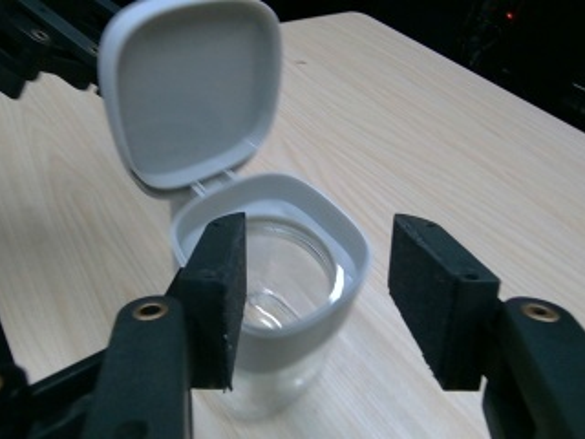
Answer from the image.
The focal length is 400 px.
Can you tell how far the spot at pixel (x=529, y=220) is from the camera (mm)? 356
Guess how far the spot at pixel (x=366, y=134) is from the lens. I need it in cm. 41.2
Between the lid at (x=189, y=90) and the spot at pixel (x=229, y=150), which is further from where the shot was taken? spot at pixel (x=229, y=150)
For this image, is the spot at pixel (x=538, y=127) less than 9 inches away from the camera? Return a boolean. False
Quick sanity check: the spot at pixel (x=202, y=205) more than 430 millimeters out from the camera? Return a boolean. False
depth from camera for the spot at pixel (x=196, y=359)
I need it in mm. 75
